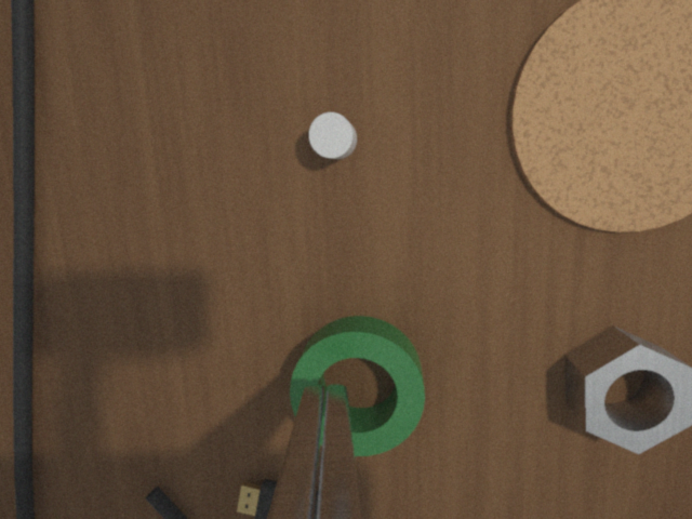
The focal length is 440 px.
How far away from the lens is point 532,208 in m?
0.169

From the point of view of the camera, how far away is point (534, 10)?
0.511 feet

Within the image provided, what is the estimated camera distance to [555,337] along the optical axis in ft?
0.585

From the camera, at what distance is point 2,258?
19.7cm

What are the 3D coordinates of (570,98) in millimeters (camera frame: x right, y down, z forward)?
(81, -58, 156)

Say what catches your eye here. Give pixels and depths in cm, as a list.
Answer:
- nut (646, 407): 17.0 cm
- cap (332, 135): 15.4 cm
- coaster (637, 109): 15.5 cm

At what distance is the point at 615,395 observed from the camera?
18.0 centimetres

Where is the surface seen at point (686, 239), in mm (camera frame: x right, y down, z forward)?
(132, -8, 165)

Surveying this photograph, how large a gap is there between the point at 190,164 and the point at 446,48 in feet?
0.356

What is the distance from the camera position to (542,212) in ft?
0.555

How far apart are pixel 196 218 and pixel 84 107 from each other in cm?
6.1

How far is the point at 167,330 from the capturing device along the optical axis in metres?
0.196

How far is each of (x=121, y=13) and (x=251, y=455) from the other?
19.1 centimetres

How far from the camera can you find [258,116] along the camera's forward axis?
17.3 centimetres

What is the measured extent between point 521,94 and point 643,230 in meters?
0.072
